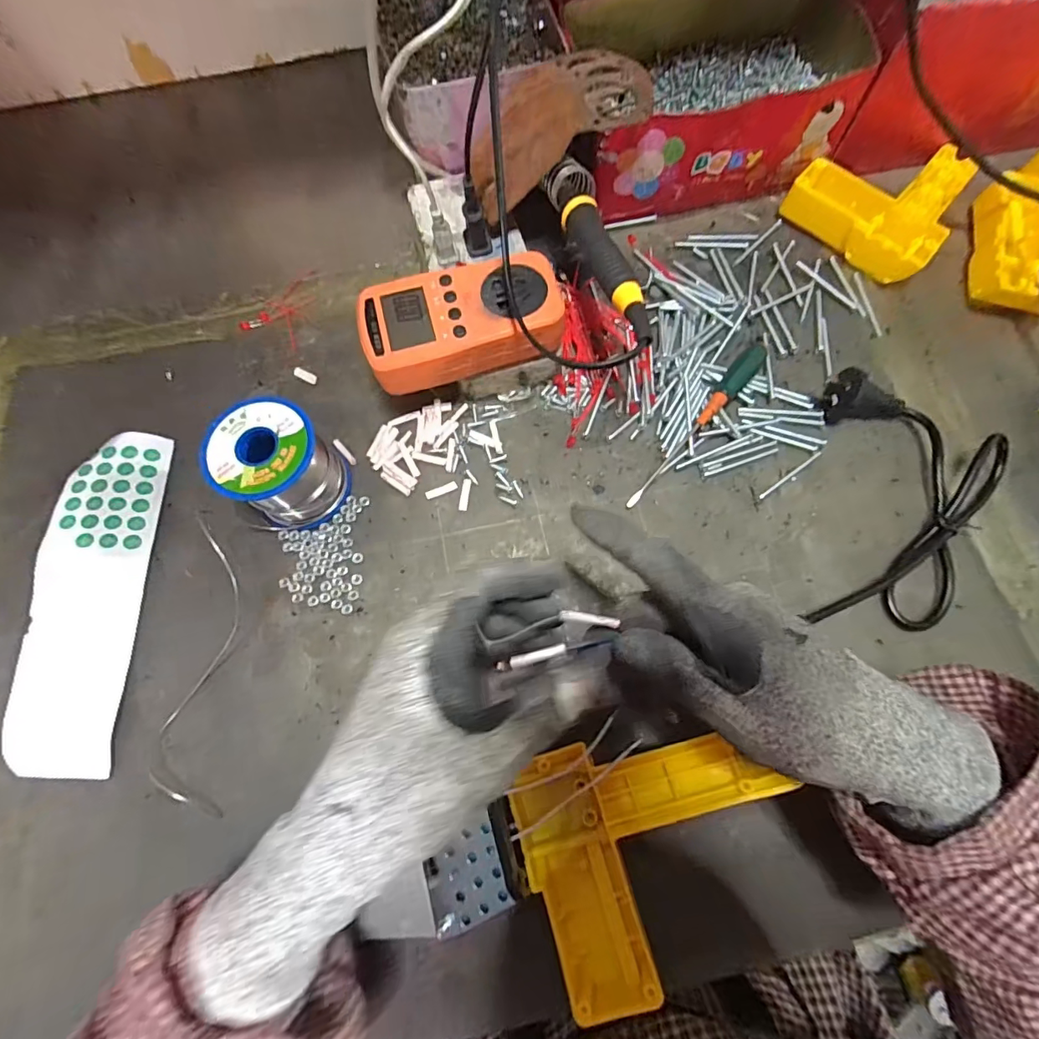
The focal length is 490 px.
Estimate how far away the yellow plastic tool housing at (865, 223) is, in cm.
39.5
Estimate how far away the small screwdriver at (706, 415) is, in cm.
34.0
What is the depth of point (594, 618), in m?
0.222
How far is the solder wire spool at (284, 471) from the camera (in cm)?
31.7
